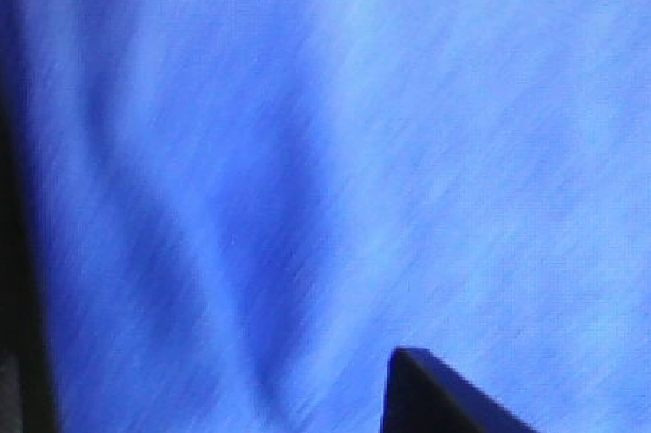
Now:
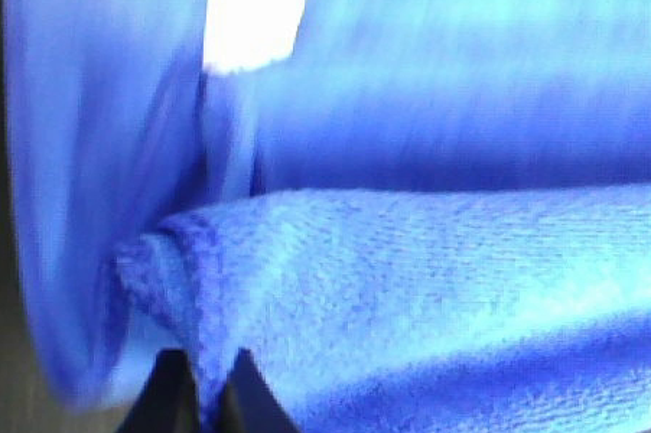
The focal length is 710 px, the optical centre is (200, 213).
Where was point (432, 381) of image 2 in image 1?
out of view
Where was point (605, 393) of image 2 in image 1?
out of view
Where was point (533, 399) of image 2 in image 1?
out of view
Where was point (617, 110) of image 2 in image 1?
out of view
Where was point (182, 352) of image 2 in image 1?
on the gripper
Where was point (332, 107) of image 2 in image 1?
hidden
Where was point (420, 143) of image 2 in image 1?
hidden
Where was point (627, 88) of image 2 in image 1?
out of view
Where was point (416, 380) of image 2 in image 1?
out of view
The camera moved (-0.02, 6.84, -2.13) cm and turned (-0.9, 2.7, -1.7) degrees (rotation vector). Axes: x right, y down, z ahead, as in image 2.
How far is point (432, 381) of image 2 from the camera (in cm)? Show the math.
Same point in image 1: out of view, so can't triangulate
Estimated depth ≈ 17.4 cm
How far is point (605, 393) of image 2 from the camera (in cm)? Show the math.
Same point in image 1: out of view, so can't triangulate
Estimated depth ≈ 18.8 cm
